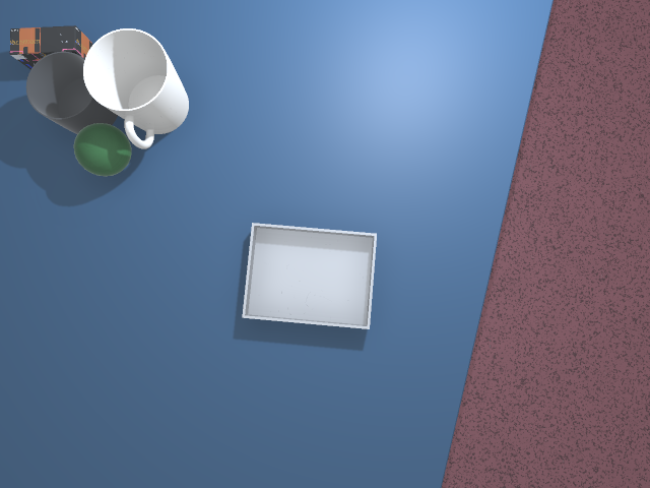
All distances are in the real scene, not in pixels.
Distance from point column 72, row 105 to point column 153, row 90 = 11.3 centimetres
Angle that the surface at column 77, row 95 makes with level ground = 0°
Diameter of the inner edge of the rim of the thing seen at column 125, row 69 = 9.4 centimetres
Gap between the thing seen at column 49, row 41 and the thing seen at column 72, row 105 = 1.2 centimetres
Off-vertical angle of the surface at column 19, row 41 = 90°
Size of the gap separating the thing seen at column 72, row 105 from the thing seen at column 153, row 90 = 0.7 centimetres
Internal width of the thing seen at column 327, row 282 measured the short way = 11.4 centimetres
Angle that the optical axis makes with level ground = 84°
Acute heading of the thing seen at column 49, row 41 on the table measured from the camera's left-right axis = 2°
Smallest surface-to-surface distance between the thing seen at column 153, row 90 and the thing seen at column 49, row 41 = 6.4 centimetres
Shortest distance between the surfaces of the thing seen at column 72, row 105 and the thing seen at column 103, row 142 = 0.5 centimetres
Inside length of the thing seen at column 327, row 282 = 15.3 centimetres
